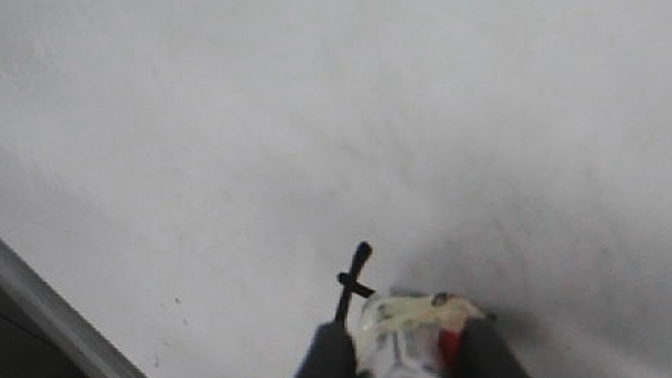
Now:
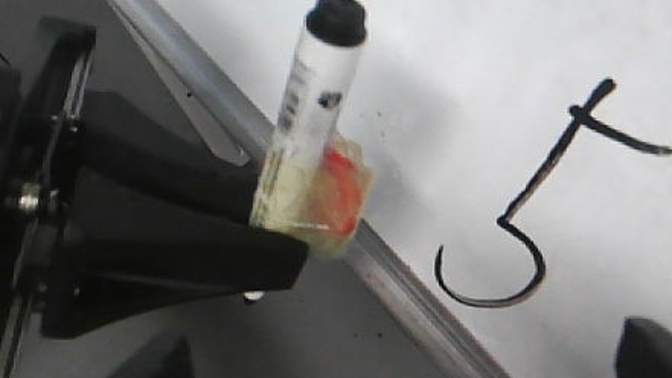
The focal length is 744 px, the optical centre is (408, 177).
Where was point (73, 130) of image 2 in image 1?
moved
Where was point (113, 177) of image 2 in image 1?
moved
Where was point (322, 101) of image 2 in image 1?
moved
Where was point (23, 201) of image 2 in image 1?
moved
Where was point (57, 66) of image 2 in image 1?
moved
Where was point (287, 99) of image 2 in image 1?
moved
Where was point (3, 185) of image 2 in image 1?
moved
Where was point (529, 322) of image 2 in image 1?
out of view
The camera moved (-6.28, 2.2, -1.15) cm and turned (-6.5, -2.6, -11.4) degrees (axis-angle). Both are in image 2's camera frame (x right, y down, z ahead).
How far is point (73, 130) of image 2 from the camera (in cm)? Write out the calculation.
In image 1: it moved, so can't triangulate
Depth ≈ 21.1 cm
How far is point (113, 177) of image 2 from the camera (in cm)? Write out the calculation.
In image 1: it moved, so can't triangulate
Depth ≈ 20.7 cm
